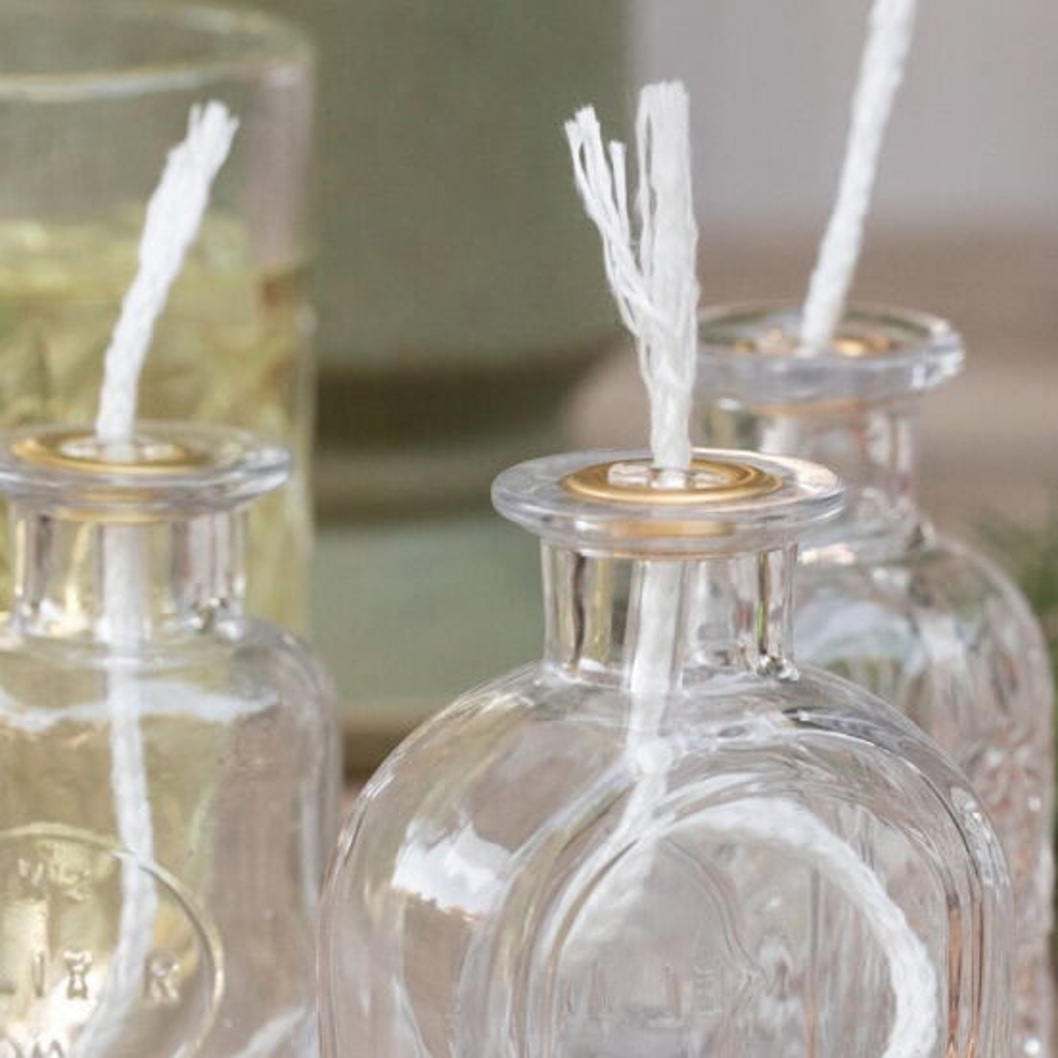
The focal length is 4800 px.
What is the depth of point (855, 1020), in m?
0.570
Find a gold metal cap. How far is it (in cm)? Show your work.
Position in the image: (671, 485)
Endpoints: (562, 483), (784, 482)
Size in pixels = sqrt((784 - 562)^2 + (483 - 482)^2) = 222 px
Real size: about 2.6 cm
Depth = focal length * real size / size in pixels = 4800 * 2.6 / 222 = 56.2 cm
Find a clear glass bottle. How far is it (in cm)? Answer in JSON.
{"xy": [666, 1024], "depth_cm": 56.0}
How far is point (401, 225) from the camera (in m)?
0.840
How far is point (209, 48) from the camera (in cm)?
73.1
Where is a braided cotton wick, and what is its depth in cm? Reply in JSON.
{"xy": [125, 541], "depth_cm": 60.4}
